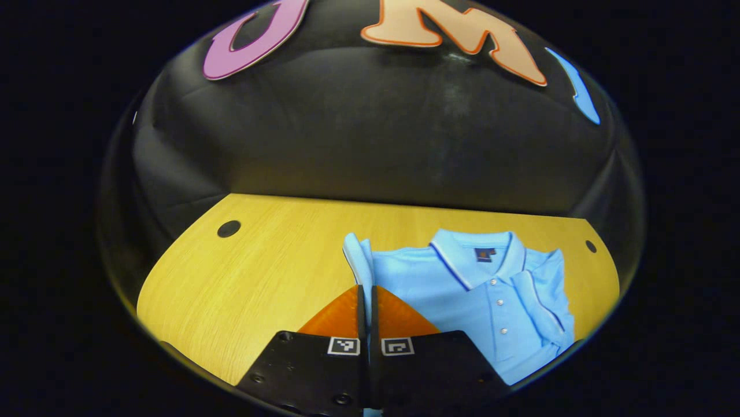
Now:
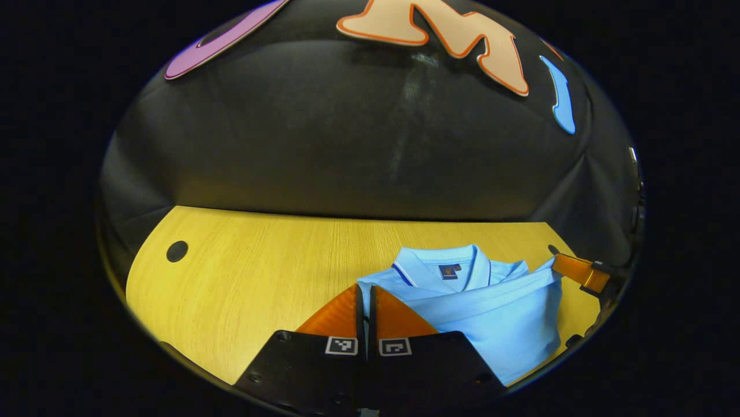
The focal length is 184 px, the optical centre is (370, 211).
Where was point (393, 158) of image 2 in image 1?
[431, 147]
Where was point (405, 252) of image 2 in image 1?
[442, 232]
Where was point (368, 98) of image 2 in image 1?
[402, 95]
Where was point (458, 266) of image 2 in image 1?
[493, 250]
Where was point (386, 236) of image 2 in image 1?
[426, 221]
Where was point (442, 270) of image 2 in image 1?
[477, 253]
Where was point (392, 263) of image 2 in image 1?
[429, 242]
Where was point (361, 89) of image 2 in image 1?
[394, 87]
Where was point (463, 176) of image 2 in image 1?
[498, 164]
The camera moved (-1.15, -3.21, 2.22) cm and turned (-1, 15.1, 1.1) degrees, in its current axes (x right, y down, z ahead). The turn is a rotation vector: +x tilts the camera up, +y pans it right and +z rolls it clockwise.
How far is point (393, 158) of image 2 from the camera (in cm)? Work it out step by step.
In image 1: (431, 147)
Lens distortion: too large to triangulate
Depth ≈ 23.9 cm
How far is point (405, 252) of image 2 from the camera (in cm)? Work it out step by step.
In image 1: (442, 232)
Lens distortion: small
With the camera's turn undone = (442, 232) rotated by (1, -15.1, -1.1) degrees = (390, 227)
Parallax in y = 227 − 252 = -25 px
Pixels from centre = 227 − 211 = 16 px
Depth = (focal length × move down − pixels from centre × move ahead) ÷ parallax = (184 × (-3.21) − 16 × 2.22) ÷ (-25) = (-590.64 − 35.52) ÷ (-25) = -626.16 ÷ (-25) = 25.0 cm
